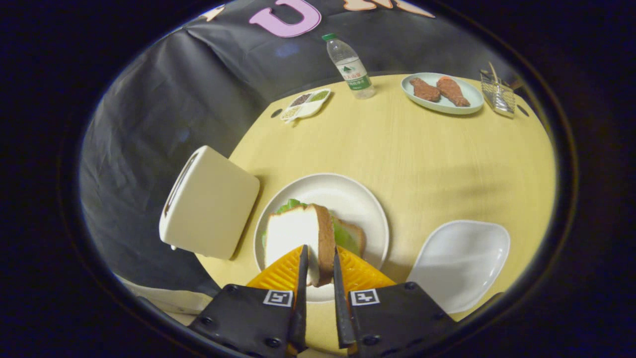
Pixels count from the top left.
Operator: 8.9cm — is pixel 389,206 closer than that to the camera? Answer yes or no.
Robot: no
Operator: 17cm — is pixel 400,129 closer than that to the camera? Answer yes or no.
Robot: no
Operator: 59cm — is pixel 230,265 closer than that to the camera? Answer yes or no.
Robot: yes
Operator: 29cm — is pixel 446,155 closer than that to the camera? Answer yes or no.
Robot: yes
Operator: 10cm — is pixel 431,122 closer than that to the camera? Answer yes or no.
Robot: no
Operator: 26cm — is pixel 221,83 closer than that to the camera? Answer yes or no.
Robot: no
